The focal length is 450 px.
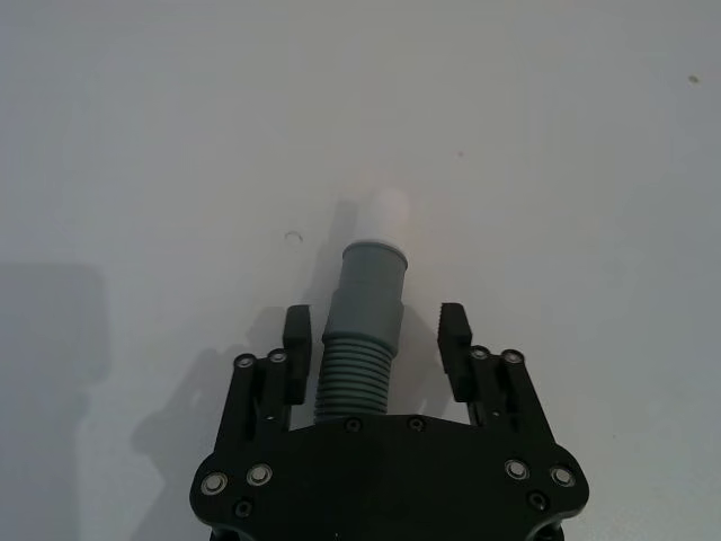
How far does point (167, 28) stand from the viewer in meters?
0.237

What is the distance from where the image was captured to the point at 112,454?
0.152 meters

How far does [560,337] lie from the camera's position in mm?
180

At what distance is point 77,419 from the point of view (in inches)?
6.10

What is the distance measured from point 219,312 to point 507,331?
11.7 centimetres

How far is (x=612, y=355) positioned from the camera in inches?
7.02

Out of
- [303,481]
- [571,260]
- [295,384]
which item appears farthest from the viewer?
[571,260]

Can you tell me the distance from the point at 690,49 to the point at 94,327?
0.343 m

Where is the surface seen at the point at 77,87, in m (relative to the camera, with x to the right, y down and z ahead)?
(-0.139, -0.091, 0.215)

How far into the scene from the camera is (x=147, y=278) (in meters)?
0.178

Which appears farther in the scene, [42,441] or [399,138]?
[399,138]

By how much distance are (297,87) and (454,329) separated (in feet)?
0.492

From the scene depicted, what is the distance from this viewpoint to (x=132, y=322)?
170 millimetres

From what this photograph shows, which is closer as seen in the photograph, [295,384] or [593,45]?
[295,384]

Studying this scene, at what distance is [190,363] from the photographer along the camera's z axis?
168mm

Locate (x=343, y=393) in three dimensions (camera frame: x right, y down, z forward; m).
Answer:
(-0.005, 0.040, 0.147)

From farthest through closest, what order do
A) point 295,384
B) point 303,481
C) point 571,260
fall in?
1. point 571,260
2. point 295,384
3. point 303,481

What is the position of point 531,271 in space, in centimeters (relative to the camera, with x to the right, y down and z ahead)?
(7.4, 0.0, 19.2)

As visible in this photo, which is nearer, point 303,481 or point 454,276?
point 303,481

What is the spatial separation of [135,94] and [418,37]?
0.151 meters

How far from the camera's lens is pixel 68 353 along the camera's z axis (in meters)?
0.163

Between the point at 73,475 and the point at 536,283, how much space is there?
0.618ft

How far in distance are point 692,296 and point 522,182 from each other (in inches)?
3.46
